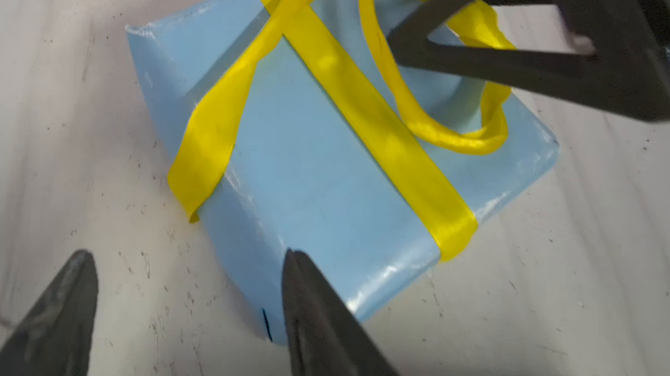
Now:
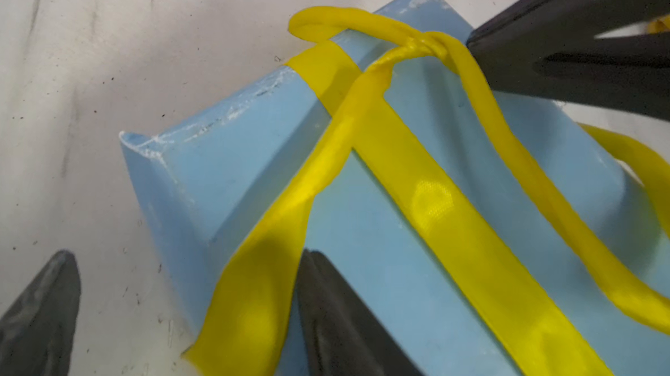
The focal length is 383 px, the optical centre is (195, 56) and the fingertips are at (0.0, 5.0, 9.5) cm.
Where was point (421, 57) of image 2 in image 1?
out of view
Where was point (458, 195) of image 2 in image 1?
[350, 62]
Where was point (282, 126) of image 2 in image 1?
[239, 22]
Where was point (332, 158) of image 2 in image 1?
[269, 39]
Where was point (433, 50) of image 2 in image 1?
out of view
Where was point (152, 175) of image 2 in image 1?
[147, 49]
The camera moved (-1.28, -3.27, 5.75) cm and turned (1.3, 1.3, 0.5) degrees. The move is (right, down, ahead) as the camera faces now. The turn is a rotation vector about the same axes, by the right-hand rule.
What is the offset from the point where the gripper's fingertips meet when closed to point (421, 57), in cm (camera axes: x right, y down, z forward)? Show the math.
Same point in image 1: out of view, so can't triangulate
Depth by eye ≈ 12.9 cm
Right of the camera = (x − centre x) × depth / focal length = (421 − 195) × 12.9 / 383 = 7.6 cm
Down from the camera = (y − centre y) × depth / focal length = (57 − 56) × 12.9 / 383 = 0.0 cm
Offset = (right, down, depth) − fingertips = (7.6, 0.0, 12.9) − (0.0, 5.0, 9.5) = (7.6, -5.0, 3.4) cm
Between the fingers? no
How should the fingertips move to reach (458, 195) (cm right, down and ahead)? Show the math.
Same point in image 1: (350, 62)
Lens distortion: small
Without the rotation = (350, 62) rotated by (-1.3, -1.3, -0.5) degrees = (340, 69)
Disparity in y = 69 − 195 = -126 px
Pixels from centre = 69 − 56 = 13 px
Depth = (focal length × move down − pixels from centre × move ahead) / disparity = (383 × (-3.27) − 13 × 5.75) / (-126) = (-1252.41 − 74.75) / (-126) = -1327.16 / (-126) = 10.5 cm
Right of the camera ≈ 7.2 cm
Down from the camera ≈ 3.6 cm
Offset = (right, down, depth) − fingertips = (7.2, 3.6, 10.5) − (0.0, 5.0, 9.5) = (7.2, -1.4, 1.0) cm
Between the fingers? no
